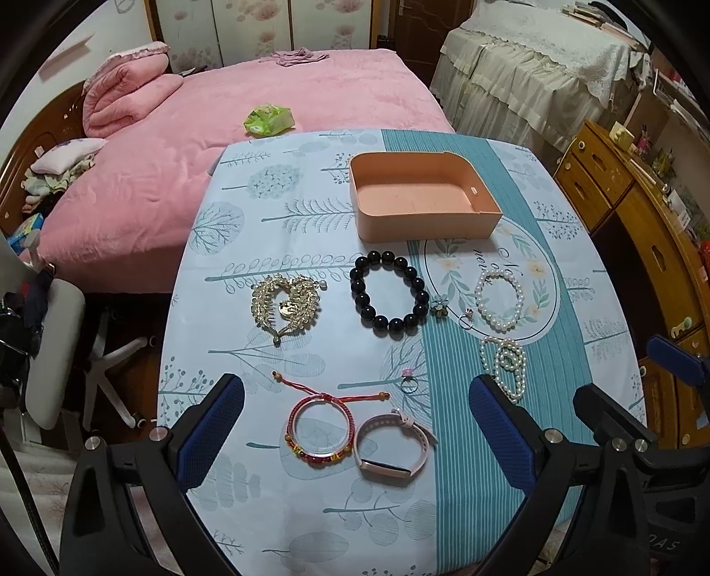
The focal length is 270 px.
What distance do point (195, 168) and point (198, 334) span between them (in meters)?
0.617

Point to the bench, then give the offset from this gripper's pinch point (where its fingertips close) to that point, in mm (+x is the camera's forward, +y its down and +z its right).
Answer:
[311,523], offset (53, 166, -38)

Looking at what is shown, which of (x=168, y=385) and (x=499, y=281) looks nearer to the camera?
(x=168, y=385)

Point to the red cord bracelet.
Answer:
(318,432)

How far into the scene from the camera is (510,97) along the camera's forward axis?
2.872 feet

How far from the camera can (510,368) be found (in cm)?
24.8

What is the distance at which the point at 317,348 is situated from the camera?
0.858 ft

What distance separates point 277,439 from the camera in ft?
0.722

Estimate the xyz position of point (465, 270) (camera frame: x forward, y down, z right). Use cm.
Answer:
(30.6, -3.6, 13.4)

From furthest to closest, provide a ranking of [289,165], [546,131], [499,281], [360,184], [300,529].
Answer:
[546,131] → [289,165] → [360,184] → [499,281] → [300,529]

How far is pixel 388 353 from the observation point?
0.855ft

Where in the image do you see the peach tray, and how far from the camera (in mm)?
(422,200), 356 mm

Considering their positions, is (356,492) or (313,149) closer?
(356,492)

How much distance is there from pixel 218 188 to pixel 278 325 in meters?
0.268

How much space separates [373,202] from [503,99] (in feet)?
4.202

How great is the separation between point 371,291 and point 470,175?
23.4cm

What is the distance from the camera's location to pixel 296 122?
69.4 centimetres

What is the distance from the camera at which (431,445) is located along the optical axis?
8.64 inches

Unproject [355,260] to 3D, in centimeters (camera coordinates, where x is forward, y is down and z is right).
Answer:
(30.8, -4.6, 0.2)

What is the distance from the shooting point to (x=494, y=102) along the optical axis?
1.014m
